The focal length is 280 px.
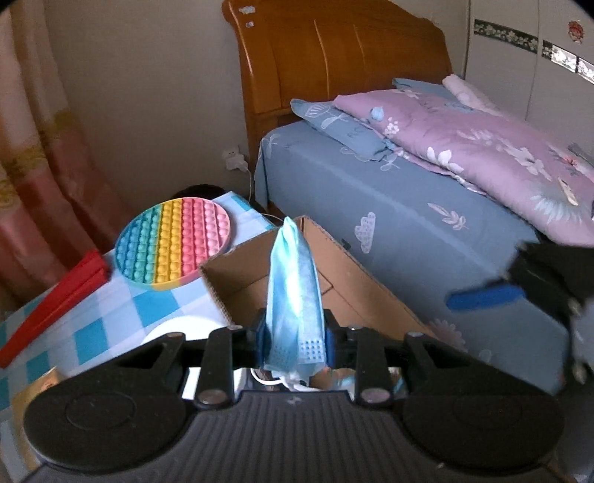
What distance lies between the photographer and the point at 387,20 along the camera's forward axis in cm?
106.2

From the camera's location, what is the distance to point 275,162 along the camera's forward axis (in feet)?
3.245

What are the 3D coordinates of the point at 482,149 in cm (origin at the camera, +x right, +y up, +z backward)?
(54.3, 28.8, -62.6)

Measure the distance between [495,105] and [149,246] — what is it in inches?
70.53

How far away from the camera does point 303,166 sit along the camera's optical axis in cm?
86.5

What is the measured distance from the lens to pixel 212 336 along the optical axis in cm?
9.3

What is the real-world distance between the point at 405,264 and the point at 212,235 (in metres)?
0.499

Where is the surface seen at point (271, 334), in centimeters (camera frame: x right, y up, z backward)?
(-1.1, -3.9, -12.2)

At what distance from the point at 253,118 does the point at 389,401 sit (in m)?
1.083

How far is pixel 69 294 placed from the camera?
0.306m

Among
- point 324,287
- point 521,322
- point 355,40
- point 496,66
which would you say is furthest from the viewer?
point 496,66

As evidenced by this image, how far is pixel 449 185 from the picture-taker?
0.704 meters

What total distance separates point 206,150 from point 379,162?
2.372 feet

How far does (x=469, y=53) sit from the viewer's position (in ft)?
5.961

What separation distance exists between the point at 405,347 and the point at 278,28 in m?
1.156

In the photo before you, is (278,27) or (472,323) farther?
(278,27)

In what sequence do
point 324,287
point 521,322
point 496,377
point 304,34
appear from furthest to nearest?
point 304,34
point 521,322
point 324,287
point 496,377

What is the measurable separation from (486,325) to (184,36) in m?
1.306

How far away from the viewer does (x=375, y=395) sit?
0.058 metres

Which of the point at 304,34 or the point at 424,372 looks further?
the point at 304,34

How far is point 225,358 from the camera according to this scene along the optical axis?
0.259 ft

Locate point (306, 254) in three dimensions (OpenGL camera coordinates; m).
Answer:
(0.006, -0.003, -0.142)
